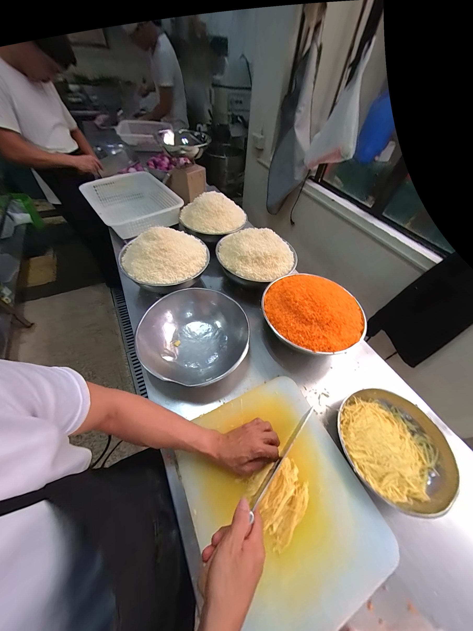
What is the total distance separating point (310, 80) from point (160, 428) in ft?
6.321

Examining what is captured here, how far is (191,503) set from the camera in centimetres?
41.5

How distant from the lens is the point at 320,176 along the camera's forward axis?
4.682 ft

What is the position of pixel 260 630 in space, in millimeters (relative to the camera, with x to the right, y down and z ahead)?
(38, 500, 324)

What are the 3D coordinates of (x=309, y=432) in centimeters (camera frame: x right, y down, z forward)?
(18.6, 29.9, 52.2)

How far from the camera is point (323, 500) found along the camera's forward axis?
431 millimetres

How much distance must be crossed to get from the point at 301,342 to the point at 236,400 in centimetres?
23.2

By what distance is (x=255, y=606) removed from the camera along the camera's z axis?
0.338m

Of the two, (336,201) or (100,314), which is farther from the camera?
(100,314)

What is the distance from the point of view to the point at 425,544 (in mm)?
414

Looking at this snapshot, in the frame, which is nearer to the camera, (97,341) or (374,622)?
(374,622)

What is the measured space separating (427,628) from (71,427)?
66.2 centimetres

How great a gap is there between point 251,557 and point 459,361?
1.373 m

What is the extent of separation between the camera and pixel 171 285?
2.196 ft

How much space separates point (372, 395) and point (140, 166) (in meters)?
1.968

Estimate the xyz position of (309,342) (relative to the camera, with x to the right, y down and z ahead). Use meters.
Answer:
(0.195, 0.072, 0.545)

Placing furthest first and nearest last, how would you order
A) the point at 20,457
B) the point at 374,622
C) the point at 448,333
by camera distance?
the point at 448,333
the point at 374,622
the point at 20,457

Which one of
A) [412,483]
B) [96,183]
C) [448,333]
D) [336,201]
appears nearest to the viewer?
[412,483]

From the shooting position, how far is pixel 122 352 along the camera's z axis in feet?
5.389

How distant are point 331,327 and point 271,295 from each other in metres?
0.197

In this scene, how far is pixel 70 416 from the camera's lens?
0.267 metres

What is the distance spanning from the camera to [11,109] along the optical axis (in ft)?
3.396

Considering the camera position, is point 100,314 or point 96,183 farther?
point 100,314
